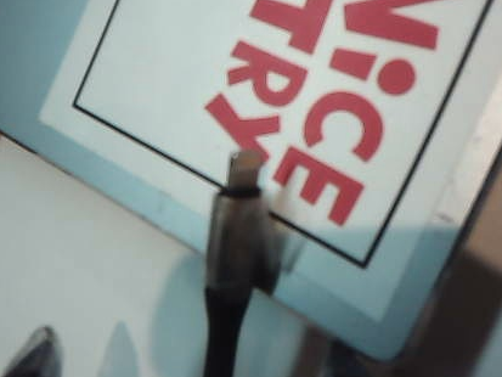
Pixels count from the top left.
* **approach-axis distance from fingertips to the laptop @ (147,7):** 0.058 metres
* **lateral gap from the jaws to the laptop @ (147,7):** Left 0.012 metres
